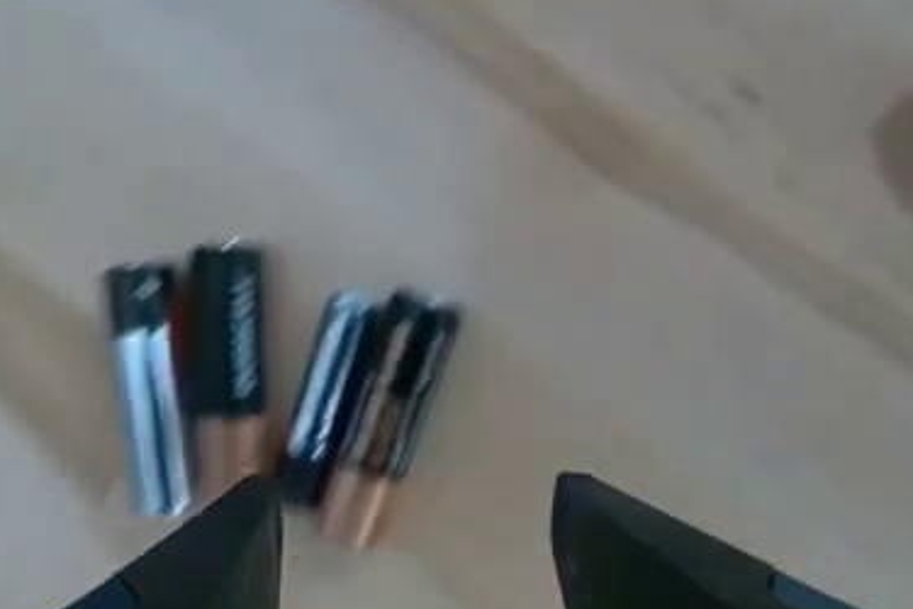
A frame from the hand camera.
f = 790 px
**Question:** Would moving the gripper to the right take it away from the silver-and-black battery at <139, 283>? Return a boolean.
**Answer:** True

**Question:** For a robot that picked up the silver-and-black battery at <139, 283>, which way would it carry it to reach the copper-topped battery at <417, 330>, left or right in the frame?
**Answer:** Right.

